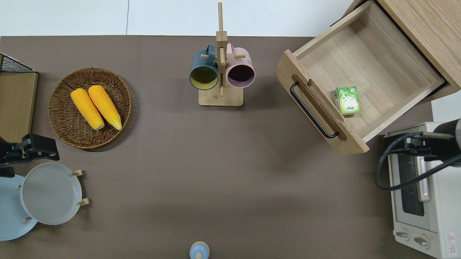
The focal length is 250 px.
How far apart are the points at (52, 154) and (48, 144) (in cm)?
2.8
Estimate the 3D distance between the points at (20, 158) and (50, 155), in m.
0.056
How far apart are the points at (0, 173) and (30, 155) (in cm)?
8.8
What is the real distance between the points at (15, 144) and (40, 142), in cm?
3.5
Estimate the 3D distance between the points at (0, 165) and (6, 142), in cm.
6.4
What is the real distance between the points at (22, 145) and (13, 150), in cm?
1.4
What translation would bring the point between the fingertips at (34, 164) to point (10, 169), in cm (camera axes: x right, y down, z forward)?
-4.1, 0.9, -1.1
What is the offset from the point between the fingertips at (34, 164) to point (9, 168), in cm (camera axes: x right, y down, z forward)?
-4.2, 0.8, -1.3
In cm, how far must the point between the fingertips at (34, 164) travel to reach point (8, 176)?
4.7
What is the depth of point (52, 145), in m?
0.477
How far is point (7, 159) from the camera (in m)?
0.428
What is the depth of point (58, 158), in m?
0.520
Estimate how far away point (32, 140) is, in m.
0.431
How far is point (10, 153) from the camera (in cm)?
42.1
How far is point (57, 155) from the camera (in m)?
0.507
